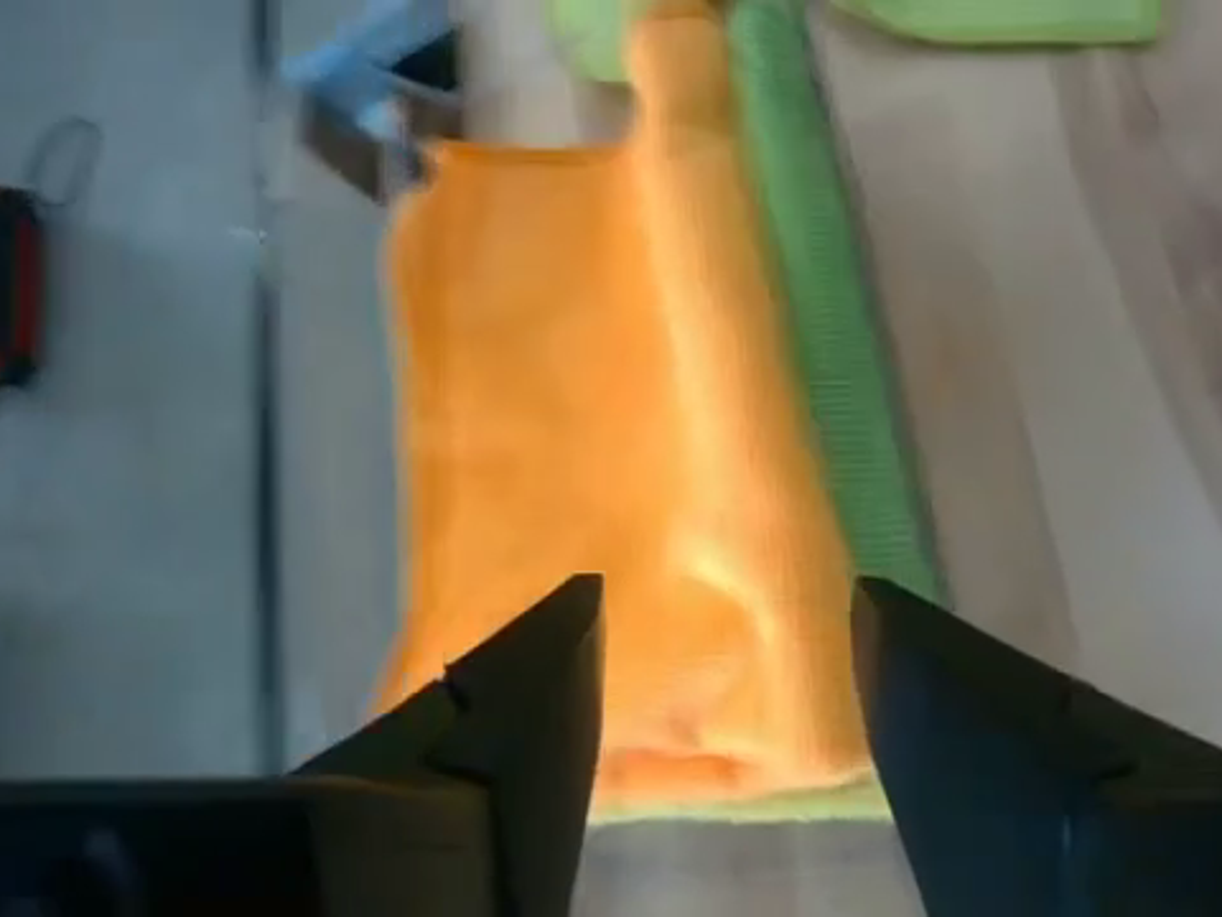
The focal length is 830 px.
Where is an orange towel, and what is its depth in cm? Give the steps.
Location: (609, 454)
Edge pixels: (561, 152), (632, 803)
Apparent size = sqrt((632 - 561)^2 + (803 - 152)^2) = 655 px
Real size ≈ 19.7 cm
Depth = focal length * real size / apparent size = 830 * 19.7 / 655 = 25.0 cm
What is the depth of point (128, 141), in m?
2.040
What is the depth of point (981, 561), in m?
0.229
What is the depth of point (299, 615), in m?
1.508
